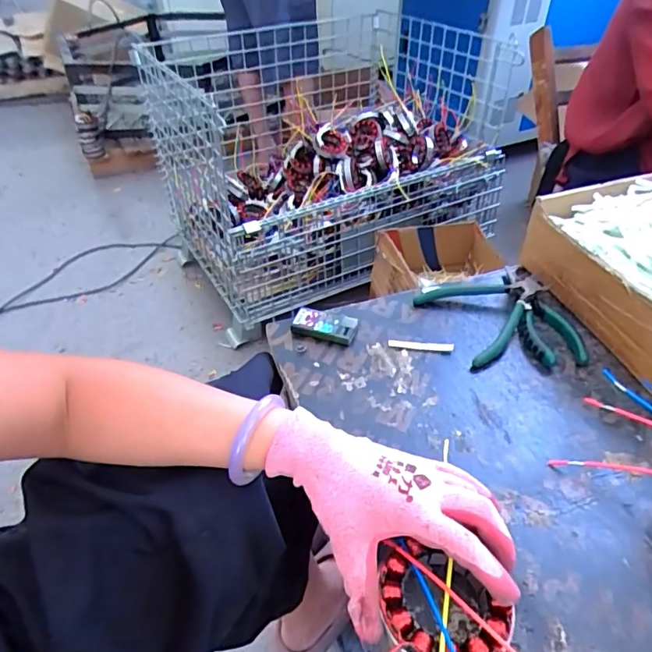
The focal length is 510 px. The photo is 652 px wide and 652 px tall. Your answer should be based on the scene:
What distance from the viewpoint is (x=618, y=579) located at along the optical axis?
0.37 m

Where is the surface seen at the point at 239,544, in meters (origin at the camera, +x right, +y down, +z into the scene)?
(-0.067, 0.170, 0.397)

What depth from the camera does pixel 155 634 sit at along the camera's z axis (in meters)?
0.41

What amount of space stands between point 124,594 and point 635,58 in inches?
40.27

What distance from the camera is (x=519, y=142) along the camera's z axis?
2065 mm

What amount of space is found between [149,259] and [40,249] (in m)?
0.42

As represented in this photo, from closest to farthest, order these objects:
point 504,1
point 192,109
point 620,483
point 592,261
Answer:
point 620,483
point 592,261
point 192,109
point 504,1

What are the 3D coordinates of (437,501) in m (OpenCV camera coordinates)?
(0.074, 0.116, 0.339)

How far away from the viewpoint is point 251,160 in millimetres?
1748

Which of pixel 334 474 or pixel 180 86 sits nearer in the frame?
pixel 334 474

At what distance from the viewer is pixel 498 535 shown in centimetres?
33.9

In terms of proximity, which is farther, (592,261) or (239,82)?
(239,82)

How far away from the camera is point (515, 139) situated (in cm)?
205.5

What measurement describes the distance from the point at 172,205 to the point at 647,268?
4.727ft

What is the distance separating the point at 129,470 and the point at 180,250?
1.43 meters

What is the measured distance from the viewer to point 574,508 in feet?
1.35

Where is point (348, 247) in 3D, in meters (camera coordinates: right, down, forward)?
(0.057, -0.200, 1.303)

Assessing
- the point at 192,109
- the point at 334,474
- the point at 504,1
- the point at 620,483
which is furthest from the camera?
the point at 504,1

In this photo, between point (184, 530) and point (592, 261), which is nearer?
point (184, 530)

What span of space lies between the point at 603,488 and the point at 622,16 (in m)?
0.85

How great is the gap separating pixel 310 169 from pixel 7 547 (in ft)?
3.88

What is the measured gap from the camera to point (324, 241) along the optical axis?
4.167 ft

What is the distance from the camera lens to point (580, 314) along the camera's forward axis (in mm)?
560
